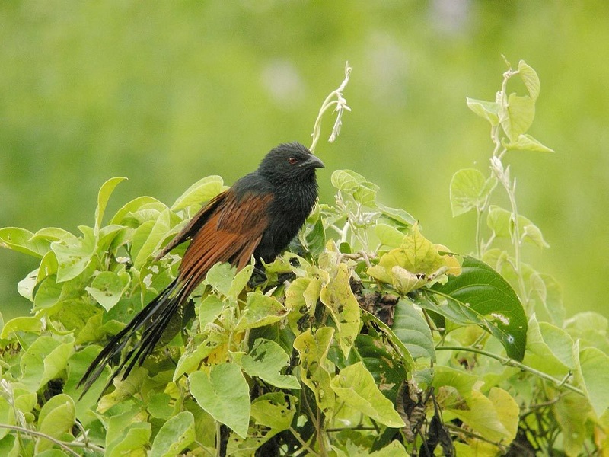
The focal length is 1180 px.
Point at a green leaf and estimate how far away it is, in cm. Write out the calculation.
Position in the image: (488, 304)
Edges: (460, 274), (525, 346)
Apparent size = √((525 - 460)² + (346 - 274)²) = 97 px
Physical size ≈ 9.4 cm
Depth = focal length × physical size / apparent size = 1180 × 9.4 / 97 = 114.4 cm
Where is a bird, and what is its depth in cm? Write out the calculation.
Position in the image: (222, 240)
Edges: (81, 395), (314, 155)
Apparent size = √((314 - 81)² + (395 - 155)²) = 334 px
Physical size ≈ 38.9 cm
Depth = focal length × physical size / apparent size = 1180 × 38.9 / 334 = 137.4 cm
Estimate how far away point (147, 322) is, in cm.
115.5
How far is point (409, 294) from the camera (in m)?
1.11
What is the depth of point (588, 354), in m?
1.15
